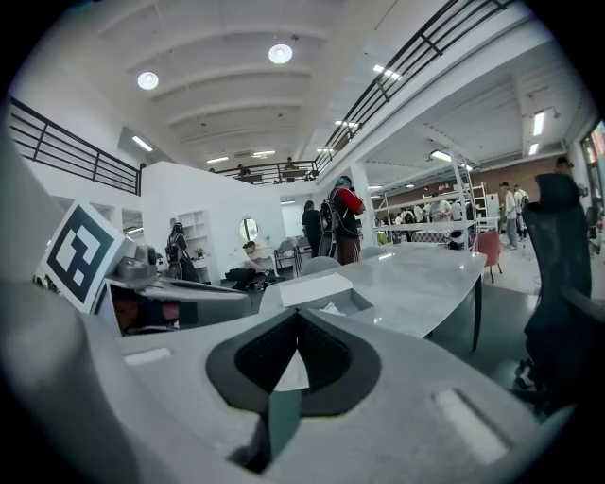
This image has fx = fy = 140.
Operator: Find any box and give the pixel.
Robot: x=352, y=301
